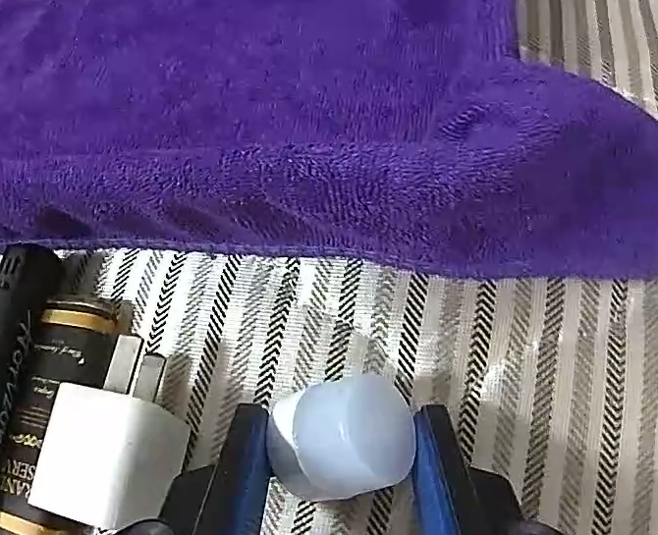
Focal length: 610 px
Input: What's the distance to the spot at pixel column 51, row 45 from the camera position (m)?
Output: ~0.215m
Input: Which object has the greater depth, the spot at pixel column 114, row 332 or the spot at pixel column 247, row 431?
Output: the spot at pixel column 114, row 332
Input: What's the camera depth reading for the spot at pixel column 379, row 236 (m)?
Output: ~0.128m
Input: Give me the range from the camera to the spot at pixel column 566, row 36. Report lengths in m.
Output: ~0.170m
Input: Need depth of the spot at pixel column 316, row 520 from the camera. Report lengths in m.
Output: ~0.122m
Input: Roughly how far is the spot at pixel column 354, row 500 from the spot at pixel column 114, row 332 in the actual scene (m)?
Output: ~0.075m
